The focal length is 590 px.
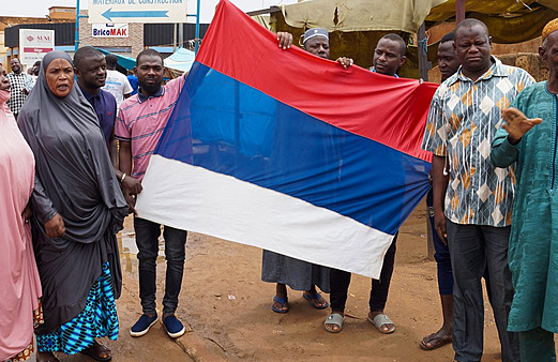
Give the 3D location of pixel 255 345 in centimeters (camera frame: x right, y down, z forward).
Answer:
(-16, 113, 411)

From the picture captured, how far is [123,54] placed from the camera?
30.4m

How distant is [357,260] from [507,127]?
152 centimetres

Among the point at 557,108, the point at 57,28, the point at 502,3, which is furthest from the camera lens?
the point at 57,28

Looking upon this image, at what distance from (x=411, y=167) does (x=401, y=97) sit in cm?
49

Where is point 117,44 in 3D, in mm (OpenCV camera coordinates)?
(-8514, -7203, 31467)

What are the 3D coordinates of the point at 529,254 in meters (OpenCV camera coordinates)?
(1.19, 0.35, 2.79)

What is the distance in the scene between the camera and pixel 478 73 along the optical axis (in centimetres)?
317

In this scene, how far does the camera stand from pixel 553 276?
2711 millimetres

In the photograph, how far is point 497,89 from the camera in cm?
309

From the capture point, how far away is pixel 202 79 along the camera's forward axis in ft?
13.3

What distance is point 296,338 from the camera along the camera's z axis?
13.7 ft

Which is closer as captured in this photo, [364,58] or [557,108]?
[557,108]

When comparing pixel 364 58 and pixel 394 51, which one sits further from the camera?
pixel 364 58

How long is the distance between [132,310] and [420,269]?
104 inches

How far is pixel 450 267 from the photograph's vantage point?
12.4 feet

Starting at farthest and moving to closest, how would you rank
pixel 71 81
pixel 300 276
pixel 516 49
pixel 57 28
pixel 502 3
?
pixel 57 28, pixel 516 49, pixel 502 3, pixel 300 276, pixel 71 81

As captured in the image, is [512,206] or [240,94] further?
[240,94]

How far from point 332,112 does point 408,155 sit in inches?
23.9

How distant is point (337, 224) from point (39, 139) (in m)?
1.92

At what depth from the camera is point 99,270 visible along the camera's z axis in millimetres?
3769

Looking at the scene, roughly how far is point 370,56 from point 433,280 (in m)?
4.86

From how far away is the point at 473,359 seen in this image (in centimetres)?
338
